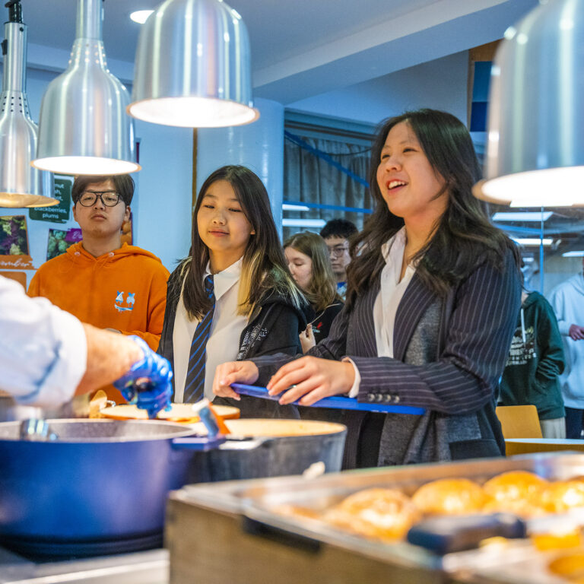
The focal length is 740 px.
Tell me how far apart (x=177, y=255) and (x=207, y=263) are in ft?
10.00

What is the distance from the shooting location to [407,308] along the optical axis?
1660 millimetres

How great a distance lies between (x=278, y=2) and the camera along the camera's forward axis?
4.11 metres

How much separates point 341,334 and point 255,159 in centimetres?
343

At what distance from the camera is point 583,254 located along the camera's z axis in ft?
17.0

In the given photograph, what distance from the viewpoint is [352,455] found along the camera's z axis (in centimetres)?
162

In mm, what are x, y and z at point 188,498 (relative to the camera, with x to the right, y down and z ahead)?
(-101, 203, 728)

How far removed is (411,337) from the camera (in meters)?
1.64

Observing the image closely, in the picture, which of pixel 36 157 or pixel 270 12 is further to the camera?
pixel 270 12

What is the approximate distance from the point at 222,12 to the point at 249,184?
1.18 meters

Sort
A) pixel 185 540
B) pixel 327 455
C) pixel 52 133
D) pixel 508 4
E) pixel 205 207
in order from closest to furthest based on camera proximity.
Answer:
pixel 185 540, pixel 327 455, pixel 52 133, pixel 205 207, pixel 508 4

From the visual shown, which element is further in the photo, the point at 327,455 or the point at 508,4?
the point at 508,4

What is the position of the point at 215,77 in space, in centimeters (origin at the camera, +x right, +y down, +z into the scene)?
(-12, -35, 120)

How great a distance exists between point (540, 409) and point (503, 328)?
2435mm

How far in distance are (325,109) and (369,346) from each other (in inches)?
183

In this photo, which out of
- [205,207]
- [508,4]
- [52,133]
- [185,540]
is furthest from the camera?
[508,4]

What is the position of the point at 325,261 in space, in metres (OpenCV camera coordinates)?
(0.17, -0.16, 3.89)

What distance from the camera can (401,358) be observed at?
1643 mm

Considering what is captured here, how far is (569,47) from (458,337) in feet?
2.91

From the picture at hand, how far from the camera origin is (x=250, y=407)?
78.1 inches

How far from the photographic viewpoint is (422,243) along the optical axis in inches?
70.7

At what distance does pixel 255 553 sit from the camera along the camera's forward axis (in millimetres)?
654

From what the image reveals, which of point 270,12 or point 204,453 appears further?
point 270,12
